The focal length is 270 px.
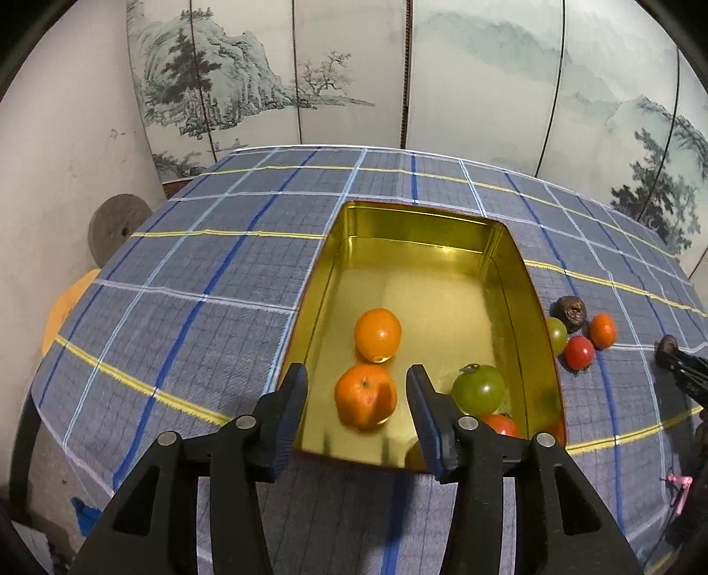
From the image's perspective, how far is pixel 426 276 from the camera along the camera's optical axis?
0.26 meters

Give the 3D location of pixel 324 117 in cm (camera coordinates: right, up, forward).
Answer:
(-11.7, 71.0, 88.4)

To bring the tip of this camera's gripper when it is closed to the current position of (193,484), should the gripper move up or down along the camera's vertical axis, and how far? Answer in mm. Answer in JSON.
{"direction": "down", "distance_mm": 21}

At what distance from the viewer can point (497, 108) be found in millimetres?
613

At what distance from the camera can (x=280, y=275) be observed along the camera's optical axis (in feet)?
0.87

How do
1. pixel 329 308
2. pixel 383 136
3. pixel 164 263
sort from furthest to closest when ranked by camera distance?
1. pixel 383 136
2. pixel 164 263
3. pixel 329 308

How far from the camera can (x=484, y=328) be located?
221mm

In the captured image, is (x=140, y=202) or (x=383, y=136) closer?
(x=383, y=136)

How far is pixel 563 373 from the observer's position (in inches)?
7.34

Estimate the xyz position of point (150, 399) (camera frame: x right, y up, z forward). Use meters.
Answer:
(-0.174, -0.085, 0.172)

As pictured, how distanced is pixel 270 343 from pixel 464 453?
18.0cm

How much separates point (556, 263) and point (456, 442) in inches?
12.90

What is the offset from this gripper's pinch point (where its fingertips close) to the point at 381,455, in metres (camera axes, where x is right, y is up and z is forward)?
(0.018, -0.067, 0.026)

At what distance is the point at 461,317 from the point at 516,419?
10.3cm

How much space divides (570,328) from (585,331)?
0.03 meters

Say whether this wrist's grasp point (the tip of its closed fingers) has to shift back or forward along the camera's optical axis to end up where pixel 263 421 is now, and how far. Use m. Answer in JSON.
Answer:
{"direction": "back", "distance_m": 0.055}

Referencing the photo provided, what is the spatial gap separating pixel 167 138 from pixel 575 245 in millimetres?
1743

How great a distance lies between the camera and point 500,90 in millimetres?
563

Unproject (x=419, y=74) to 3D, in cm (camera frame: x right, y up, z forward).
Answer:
(19.9, 68.7, 60.1)

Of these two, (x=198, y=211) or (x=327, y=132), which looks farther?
(x=327, y=132)

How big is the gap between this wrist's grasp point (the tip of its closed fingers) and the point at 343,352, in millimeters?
78

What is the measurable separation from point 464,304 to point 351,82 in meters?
0.91

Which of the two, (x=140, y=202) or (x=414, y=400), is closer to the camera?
(x=414, y=400)

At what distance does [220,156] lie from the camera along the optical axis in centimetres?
112.1

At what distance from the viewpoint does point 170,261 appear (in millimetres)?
286

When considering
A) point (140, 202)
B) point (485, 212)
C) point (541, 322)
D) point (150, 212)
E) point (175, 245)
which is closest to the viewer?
point (541, 322)

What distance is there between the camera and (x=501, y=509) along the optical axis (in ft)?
0.13
